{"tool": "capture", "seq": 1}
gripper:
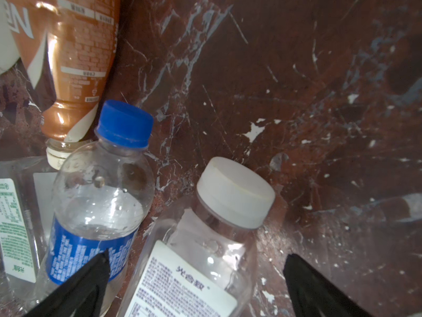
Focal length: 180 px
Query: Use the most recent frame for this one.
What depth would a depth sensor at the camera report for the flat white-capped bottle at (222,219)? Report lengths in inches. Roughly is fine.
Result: 3 inches.
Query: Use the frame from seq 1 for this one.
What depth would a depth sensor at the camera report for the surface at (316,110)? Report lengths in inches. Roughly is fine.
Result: 4 inches.
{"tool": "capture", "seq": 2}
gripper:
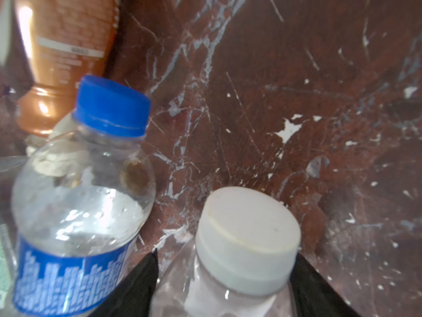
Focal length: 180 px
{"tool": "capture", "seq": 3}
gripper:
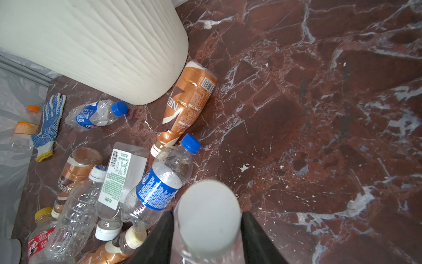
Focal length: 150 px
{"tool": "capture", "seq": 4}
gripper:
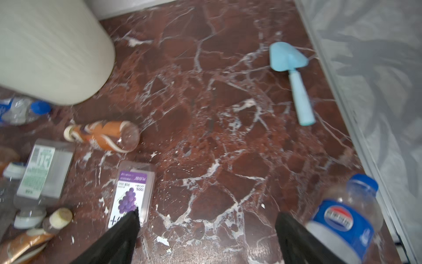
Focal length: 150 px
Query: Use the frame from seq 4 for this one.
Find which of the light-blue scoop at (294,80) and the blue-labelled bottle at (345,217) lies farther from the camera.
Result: The light-blue scoop.
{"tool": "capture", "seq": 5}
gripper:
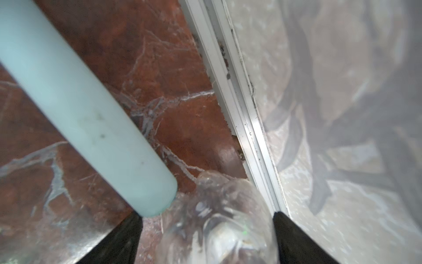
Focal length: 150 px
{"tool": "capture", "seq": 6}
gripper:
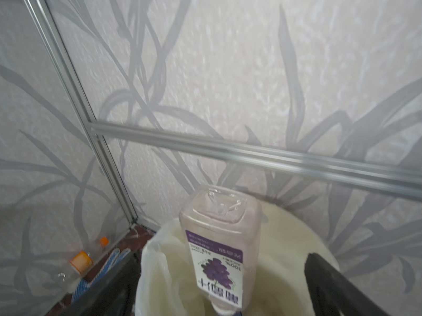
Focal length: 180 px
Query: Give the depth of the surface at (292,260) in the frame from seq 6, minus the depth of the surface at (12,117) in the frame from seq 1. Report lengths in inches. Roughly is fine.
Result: 6 inches.
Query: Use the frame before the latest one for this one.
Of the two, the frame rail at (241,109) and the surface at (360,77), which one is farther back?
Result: The frame rail at (241,109).
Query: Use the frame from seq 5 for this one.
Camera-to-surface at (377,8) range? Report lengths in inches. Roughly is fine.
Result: 3 inches.
